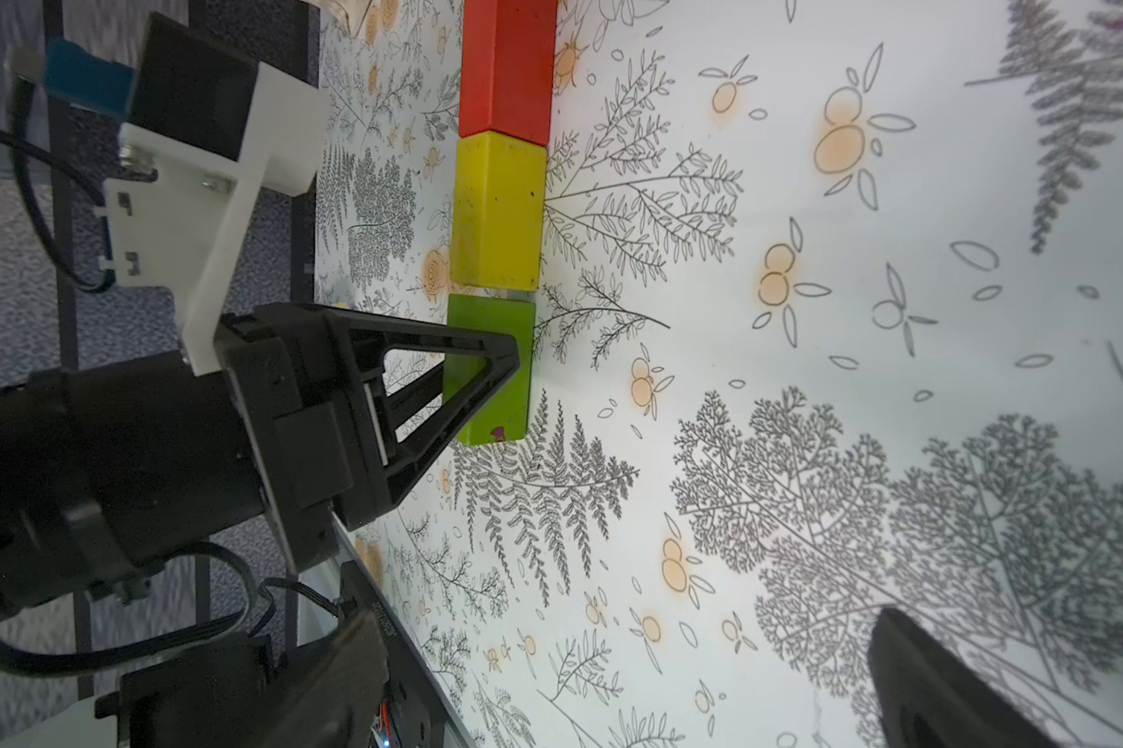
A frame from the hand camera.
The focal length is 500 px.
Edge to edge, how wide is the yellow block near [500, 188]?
roughly 0.039 m
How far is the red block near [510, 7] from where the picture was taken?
The red block near [510, 7] sits about 0.203 m away.
